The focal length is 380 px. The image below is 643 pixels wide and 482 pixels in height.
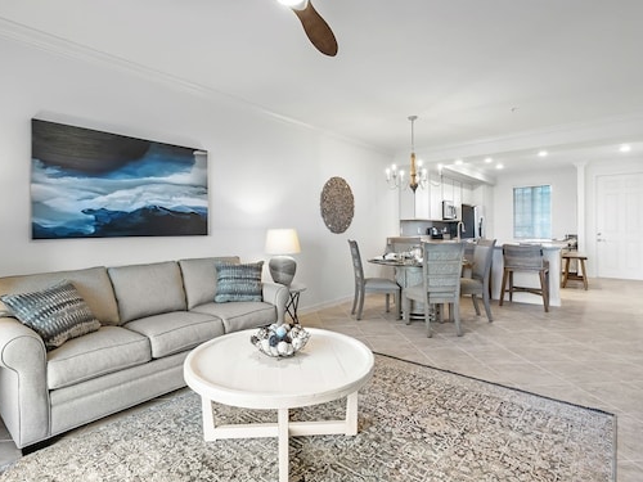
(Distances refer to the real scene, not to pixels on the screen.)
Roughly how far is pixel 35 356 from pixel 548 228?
10409 millimetres

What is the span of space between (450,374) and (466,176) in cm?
644

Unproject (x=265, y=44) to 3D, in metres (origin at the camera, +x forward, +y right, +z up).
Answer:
(2.91, -0.44, 1.55)

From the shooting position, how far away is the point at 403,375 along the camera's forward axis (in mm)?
3006

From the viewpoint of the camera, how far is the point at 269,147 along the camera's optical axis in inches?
180

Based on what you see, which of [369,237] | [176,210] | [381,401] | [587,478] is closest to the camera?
[587,478]

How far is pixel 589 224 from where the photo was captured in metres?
8.53

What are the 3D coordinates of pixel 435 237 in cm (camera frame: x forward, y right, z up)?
(718, 209, 8)

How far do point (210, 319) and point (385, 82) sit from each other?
9.08 ft

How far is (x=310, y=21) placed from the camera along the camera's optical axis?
203cm

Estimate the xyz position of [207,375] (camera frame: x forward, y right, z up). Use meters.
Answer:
(1.83, -0.56, -0.66)

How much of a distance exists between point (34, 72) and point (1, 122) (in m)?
0.46

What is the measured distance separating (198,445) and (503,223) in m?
9.85

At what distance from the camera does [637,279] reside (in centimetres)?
805

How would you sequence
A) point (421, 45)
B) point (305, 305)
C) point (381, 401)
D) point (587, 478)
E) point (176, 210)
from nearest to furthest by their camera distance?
point (587, 478), point (381, 401), point (421, 45), point (176, 210), point (305, 305)

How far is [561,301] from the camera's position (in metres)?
6.09

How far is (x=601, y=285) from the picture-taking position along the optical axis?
7.50m

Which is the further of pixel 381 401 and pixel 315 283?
pixel 315 283

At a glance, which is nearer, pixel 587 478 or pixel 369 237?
pixel 587 478

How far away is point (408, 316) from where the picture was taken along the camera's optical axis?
15.0 feet

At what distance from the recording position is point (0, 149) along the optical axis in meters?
2.47

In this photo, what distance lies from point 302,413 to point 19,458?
1515 mm

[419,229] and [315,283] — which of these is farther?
[419,229]
